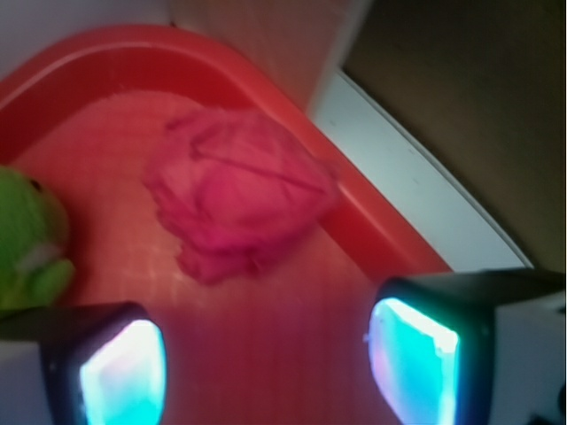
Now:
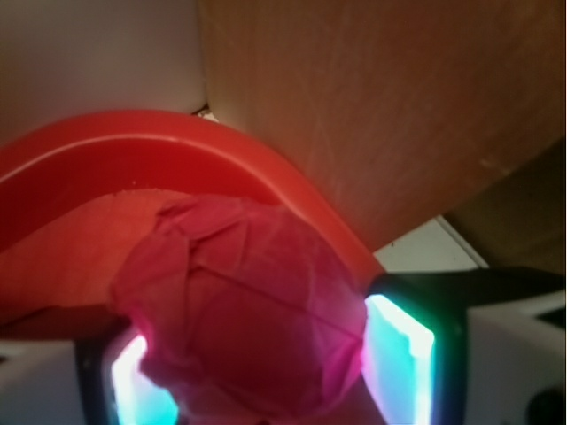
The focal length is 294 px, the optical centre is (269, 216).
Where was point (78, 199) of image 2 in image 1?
[80, 103]
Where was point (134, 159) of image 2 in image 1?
[120, 66]
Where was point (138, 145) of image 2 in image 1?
[122, 53]
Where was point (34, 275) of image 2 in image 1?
[54, 162]
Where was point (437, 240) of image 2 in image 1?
[367, 117]
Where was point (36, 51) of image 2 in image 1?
out of view
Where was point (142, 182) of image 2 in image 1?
[128, 86]
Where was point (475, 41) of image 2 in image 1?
out of view
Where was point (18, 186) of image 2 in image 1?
[35, 93]
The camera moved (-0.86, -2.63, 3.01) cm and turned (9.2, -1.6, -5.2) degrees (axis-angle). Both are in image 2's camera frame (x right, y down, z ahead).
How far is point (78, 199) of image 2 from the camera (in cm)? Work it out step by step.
Same point in image 1: (80, 103)
Lens distortion: too large to triangulate
Depth ≈ 8.3 cm
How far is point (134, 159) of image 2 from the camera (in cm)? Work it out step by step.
Same point in image 1: (120, 66)
Lens distortion: too large to triangulate
Depth ≈ 8.2 cm
